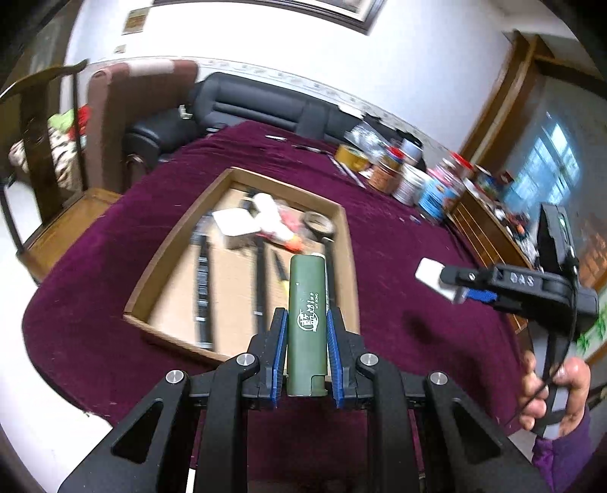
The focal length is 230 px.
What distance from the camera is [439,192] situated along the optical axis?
1.878 feet

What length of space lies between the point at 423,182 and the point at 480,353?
0.491 metres

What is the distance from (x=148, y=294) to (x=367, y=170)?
0.710 metres

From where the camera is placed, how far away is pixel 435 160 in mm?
1711

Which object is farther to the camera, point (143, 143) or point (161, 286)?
point (143, 143)

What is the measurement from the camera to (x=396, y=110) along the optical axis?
1.472 m

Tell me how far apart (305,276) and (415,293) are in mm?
308

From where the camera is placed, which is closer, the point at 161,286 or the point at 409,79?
the point at 161,286

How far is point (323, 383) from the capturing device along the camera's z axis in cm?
9.5

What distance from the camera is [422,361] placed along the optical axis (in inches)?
10.35

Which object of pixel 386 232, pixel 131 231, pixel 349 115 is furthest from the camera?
pixel 349 115

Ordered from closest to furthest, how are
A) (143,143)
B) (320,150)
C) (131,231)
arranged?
(131,231) < (320,150) < (143,143)

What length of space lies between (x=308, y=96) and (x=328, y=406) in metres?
1.723

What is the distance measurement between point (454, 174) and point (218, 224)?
25.24 inches

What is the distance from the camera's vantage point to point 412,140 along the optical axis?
1.528 metres

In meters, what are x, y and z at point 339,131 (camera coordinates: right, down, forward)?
(0.239, -0.857, 1.418)

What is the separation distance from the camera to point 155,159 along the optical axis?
1003 mm

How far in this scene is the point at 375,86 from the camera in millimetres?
1365

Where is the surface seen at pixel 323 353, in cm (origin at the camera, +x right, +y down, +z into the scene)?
(0.9, 4.4, 10.0)

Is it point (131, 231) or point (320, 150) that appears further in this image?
point (320, 150)

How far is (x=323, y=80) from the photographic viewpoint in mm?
1371

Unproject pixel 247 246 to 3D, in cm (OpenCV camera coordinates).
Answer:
(-7.3, -1.3, 29.2)

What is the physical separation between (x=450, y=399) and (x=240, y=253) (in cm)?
26.5
